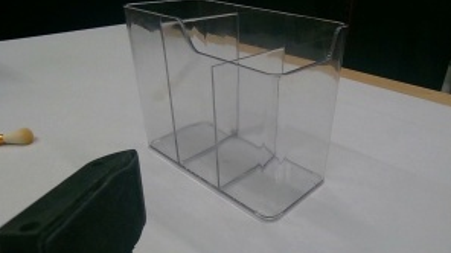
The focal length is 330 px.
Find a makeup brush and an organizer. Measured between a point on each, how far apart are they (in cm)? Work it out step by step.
Makeup brush: pixel (22, 136), depth ≈ 24.1 cm
Organizer: pixel (259, 118), depth ≈ 15.5 cm
Difference in the image plane ≈ 17.8 cm
Depth difference = 24.1 - 15.5 = 8.6 cm
Total distance = √(difference in the image plane² + depth difference²) = √(17.8² + 8.6²) = 19.8 cm
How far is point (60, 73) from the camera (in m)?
0.380
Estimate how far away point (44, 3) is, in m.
0.836
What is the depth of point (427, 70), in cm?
165.4
